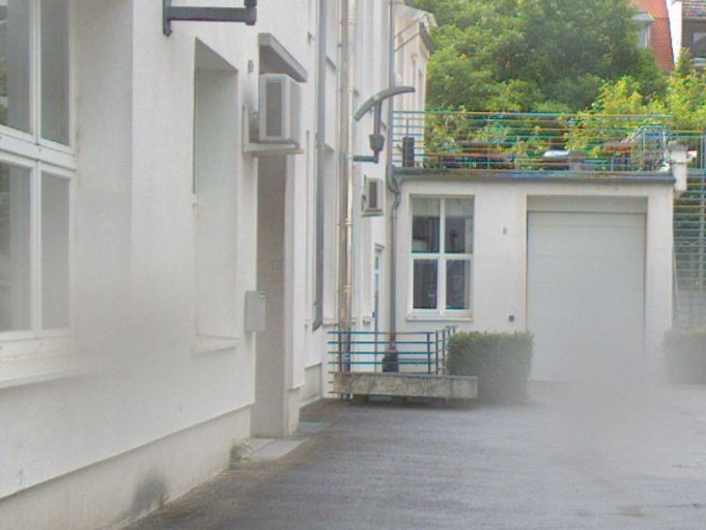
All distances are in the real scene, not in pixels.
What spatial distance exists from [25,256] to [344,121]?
16066 mm

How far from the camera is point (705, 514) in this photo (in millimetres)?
10990

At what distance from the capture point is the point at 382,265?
3350 cm

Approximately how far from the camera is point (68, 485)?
29.9ft

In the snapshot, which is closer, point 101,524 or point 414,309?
point 101,524

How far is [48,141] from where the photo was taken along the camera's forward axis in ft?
32.1

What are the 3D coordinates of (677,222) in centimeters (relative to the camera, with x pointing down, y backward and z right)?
(-100, -3965, 774)

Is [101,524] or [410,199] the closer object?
[101,524]

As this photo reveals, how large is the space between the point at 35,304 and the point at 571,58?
59419mm

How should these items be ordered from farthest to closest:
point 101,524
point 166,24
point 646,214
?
1. point 646,214
2. point 166,24
3. point 101,524

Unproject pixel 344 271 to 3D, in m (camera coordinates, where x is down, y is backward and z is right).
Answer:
(0.09, -25.19, -0.11)

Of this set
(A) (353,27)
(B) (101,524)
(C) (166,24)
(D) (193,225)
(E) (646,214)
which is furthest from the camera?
(E) (646,214)

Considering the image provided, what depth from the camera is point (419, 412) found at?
2050 cm

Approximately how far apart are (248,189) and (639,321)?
21.0m

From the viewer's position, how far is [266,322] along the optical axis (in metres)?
17.0

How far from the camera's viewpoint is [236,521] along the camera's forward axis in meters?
10.5

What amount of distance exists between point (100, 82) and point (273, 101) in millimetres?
3642

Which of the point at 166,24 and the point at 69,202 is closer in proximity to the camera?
the point at 69,202

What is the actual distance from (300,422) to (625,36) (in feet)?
161

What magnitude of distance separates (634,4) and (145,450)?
56.3 meters

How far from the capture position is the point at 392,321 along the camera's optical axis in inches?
1335

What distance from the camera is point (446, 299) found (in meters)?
34.2

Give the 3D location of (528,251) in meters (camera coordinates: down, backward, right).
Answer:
(-0.26, -34.00, 3.55)
